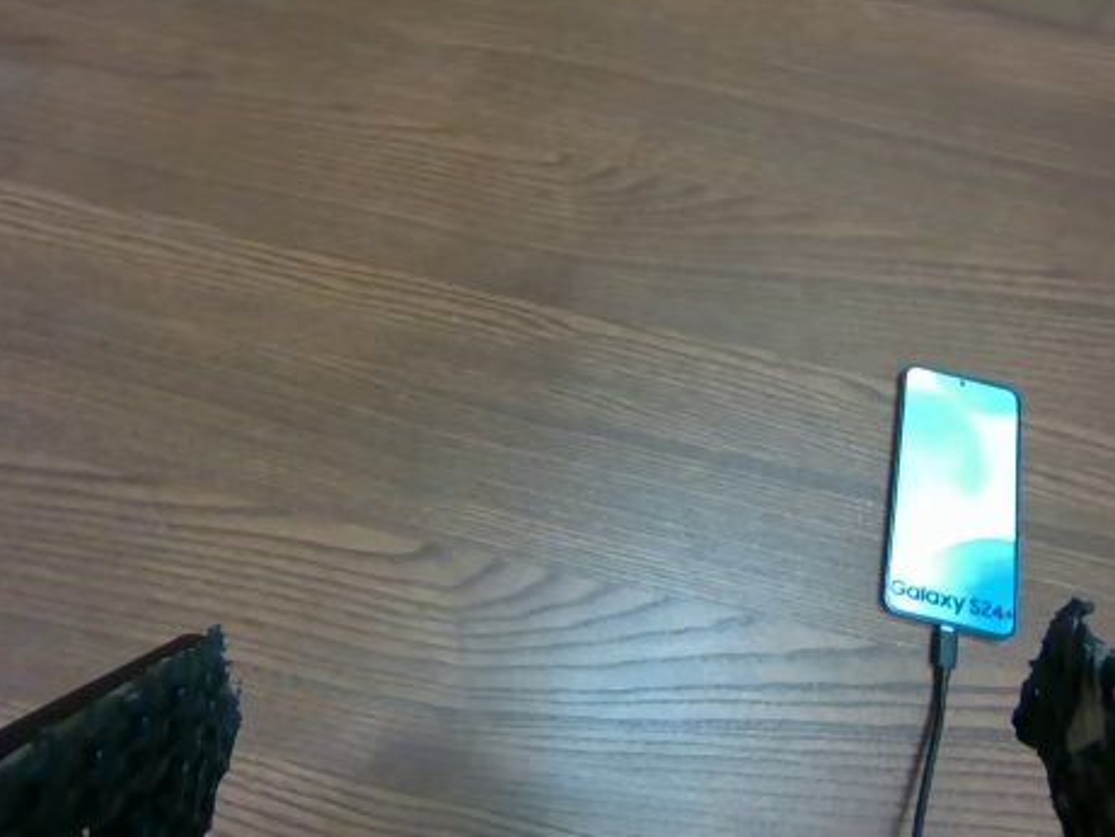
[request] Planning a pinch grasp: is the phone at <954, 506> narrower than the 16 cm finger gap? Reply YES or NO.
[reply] YES
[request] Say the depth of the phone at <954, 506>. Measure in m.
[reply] 0.460 m, roughly.
